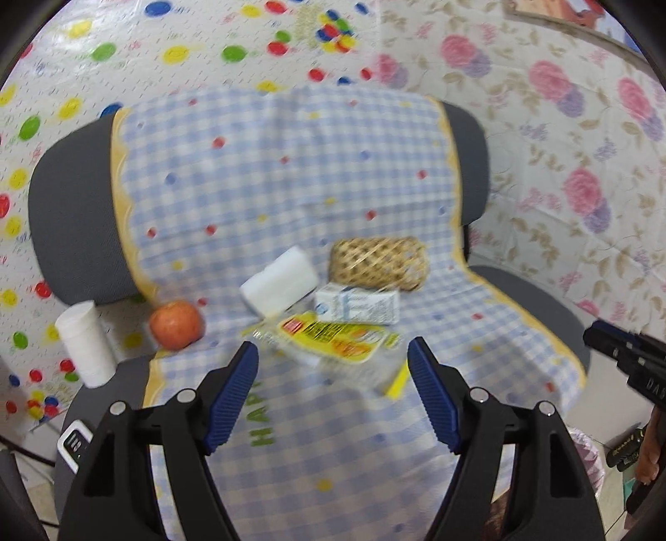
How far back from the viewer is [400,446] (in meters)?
0.190

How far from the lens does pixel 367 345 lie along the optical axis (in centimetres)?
28.4

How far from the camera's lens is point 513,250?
552 mm

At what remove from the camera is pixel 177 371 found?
0.904 ft

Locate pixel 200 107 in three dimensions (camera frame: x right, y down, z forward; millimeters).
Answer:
(-176, -231, 251)

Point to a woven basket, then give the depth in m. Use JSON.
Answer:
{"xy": [377, 262], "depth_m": 0.363}

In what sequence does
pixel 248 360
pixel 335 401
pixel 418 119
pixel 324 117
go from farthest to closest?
pixel 418 119 → pixel 324 117 → pixel 335 401 → pixel 248 360

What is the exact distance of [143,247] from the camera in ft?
0.885

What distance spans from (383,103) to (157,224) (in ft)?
1.310

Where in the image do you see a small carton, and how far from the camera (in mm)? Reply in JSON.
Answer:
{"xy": [358, 308], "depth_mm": 321}

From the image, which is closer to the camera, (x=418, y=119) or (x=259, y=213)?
(x=259, y=213)

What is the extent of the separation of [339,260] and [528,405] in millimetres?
321

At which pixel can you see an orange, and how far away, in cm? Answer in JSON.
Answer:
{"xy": [177, 325], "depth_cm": 29.7}

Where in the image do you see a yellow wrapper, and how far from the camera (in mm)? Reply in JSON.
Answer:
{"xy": [333, 339], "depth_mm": 299}

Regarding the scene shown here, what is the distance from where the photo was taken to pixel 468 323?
0.344 metres

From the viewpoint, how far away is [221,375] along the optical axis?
0.082 m

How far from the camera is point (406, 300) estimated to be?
1.300 ft

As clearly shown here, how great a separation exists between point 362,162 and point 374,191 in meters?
0.052

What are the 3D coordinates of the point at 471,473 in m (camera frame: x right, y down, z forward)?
(0.033, 0.046, 0.041)

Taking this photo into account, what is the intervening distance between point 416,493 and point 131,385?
0.354 meters

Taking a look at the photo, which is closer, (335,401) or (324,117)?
(335,401)
